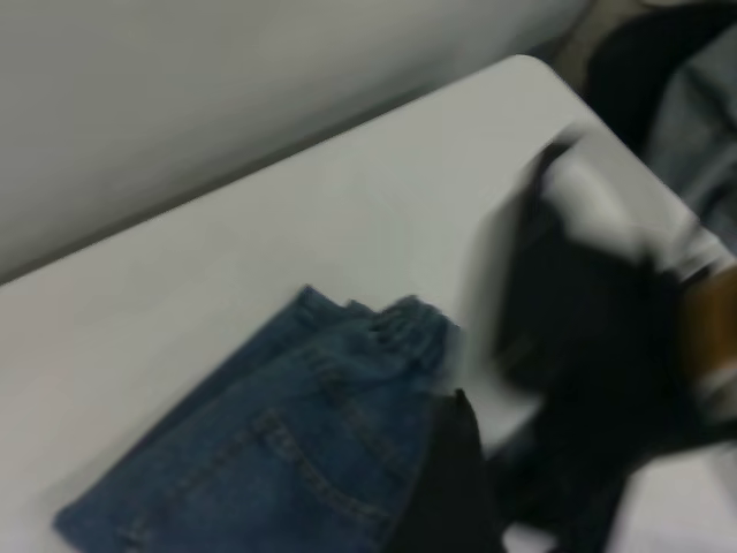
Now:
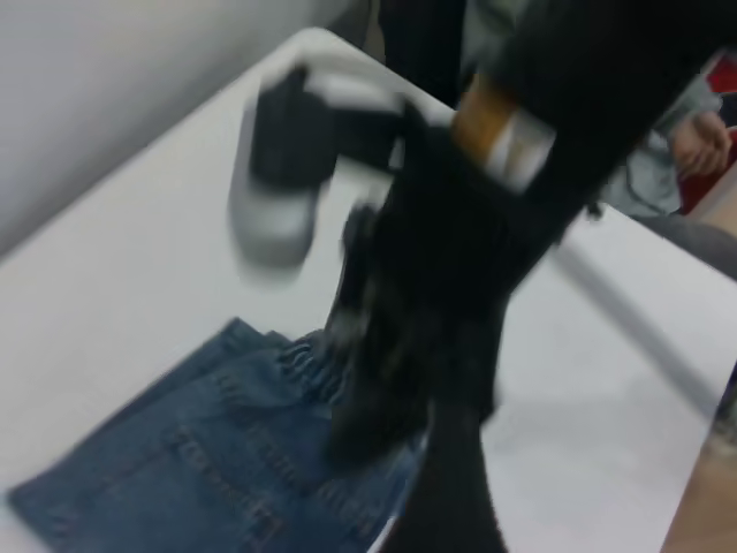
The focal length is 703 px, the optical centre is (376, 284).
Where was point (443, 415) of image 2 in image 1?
on the gripper
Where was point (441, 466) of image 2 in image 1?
on the gripper
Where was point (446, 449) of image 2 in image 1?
on the gripper
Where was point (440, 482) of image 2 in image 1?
on the gripper
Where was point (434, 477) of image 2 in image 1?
on the gripper
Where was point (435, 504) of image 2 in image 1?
on the gripper
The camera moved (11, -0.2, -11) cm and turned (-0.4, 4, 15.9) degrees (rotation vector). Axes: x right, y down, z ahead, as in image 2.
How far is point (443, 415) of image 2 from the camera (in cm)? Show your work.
Same point in image 1: it moves with the camera, so can't triangulate
Depth: about 11.6 cm
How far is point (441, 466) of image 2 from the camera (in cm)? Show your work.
Same point in image 1: it moves with the camera, so can't triangulate
Depth: about 10.1 cm
